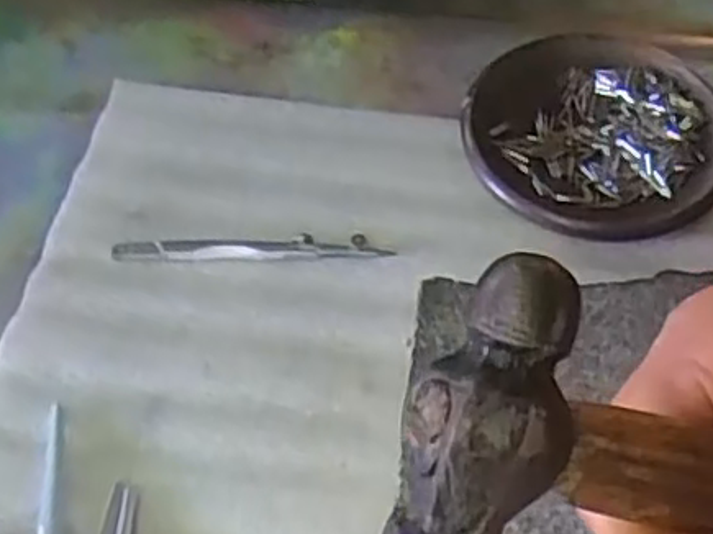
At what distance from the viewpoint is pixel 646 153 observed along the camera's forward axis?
15.88 inches

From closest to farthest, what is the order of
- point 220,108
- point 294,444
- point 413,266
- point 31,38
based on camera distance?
point 294,444, point 413,266, point 220,108, point 31,38

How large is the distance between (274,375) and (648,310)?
0.139 meters

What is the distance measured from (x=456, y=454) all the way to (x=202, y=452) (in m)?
0.221

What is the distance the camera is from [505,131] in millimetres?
420

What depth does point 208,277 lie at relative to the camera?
0.396 meters

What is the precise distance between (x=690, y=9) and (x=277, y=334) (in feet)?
0.912

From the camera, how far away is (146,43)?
474 millimetres

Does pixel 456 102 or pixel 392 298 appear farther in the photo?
pixel 456 102

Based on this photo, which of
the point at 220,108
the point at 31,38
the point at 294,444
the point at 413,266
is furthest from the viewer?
the point at 31,38

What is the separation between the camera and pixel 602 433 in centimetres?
16.1

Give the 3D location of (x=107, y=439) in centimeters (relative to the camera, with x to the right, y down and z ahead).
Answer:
(-8.6, 6.0, 35.8)

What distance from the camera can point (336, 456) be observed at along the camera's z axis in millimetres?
348

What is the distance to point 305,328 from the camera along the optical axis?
14.89 inches

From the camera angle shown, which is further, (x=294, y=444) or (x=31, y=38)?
(x=31, y=38)

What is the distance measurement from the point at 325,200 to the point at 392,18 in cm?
12.3

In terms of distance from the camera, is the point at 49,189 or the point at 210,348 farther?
the point at 49,189

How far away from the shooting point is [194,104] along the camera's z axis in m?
0.444

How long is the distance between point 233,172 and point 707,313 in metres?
0.268

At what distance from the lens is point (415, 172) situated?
1.380ft

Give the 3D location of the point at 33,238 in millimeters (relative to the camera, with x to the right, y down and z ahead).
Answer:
(-128, -12, 411)

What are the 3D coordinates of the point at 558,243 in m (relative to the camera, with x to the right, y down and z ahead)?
(0.080, -0.009, 0.384)

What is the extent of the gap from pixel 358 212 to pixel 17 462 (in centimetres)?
15.6
